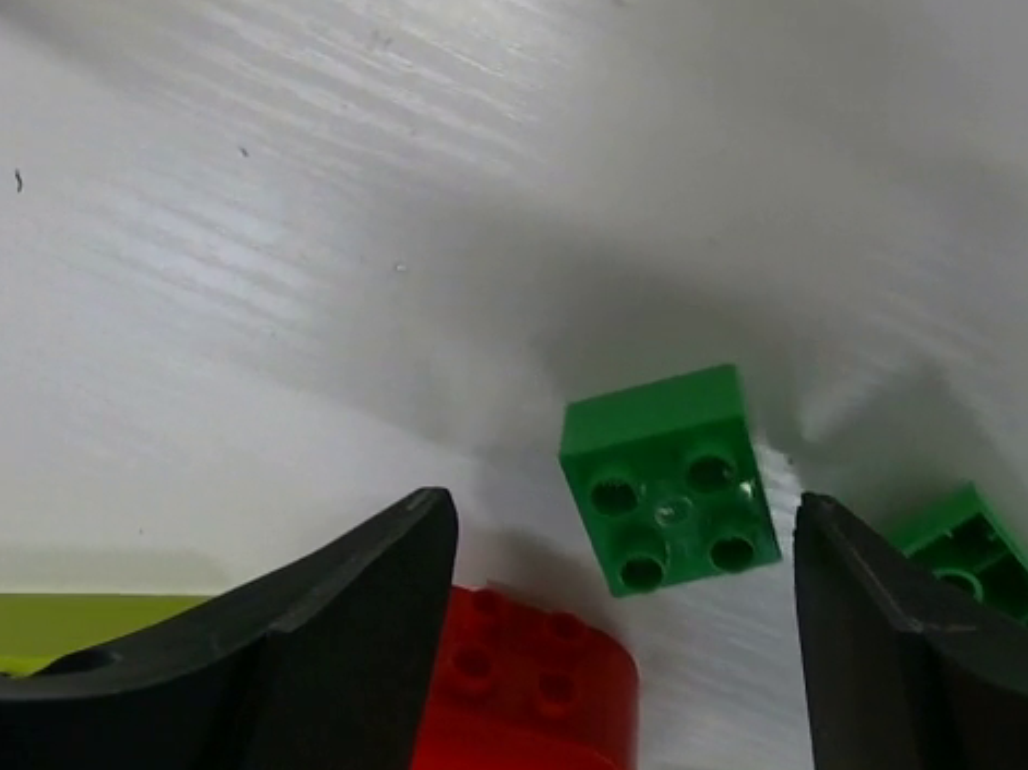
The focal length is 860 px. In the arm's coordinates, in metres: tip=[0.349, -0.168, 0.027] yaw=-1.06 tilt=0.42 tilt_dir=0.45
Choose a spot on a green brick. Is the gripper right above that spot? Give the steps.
Green brick: at (660, 470)
Going straight down, the gripper lands at: (609, 513)
Gap right in the image ≈ 0.009 m
Gap up in the image ≈ 0.011 m
Image right, in the arm's axes = (cos(yaw), sin(yaw)) = (cos(-1.06), sin(-1.06)) = (0.489, -0.872)
Image up, in the arm's axes = (-sin(yaw), cos(yaw)) = (0.872, 0.489)
Move = gap right × image right + gap up × image up = 0.009 × (0.489, -0.872) + 0.011 × (0.872, 0.489) = (0.014, -0.002) m
Goal = tip + move = (0.349, -0.168) + (0.014, -0.002) = (0.363, -0.170) m
Length of the move = √(0.014² + (-0.002)²) = 0.014 m
Lined up (within 0.02 m)? 0.014 < 0.02, so yes
